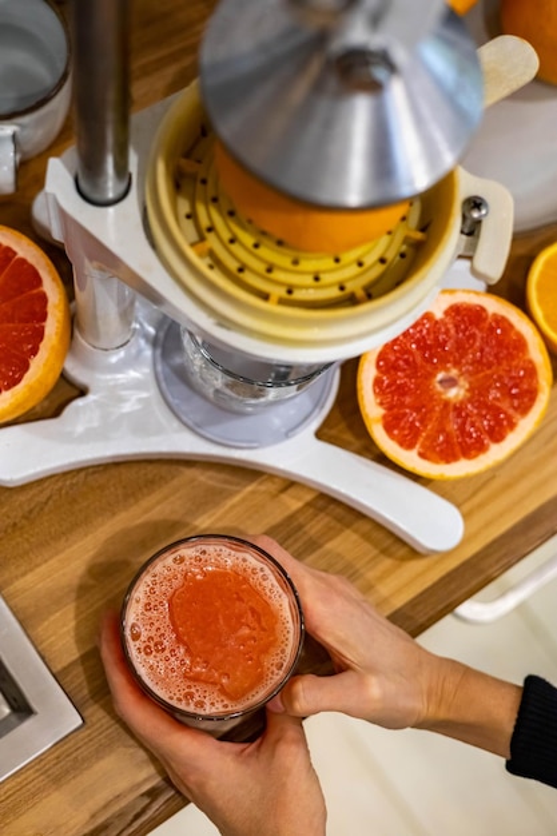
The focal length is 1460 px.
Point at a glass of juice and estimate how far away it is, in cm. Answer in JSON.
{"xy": [211, 631], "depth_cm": 71.3}
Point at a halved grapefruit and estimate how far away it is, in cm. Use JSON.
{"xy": [456, 386], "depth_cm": 79.6}
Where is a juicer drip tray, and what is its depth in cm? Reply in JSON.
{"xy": [226, 420], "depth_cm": 77.7}
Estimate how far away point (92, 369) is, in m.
0.770
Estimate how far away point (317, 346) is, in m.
0.593
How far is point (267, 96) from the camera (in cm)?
50.0
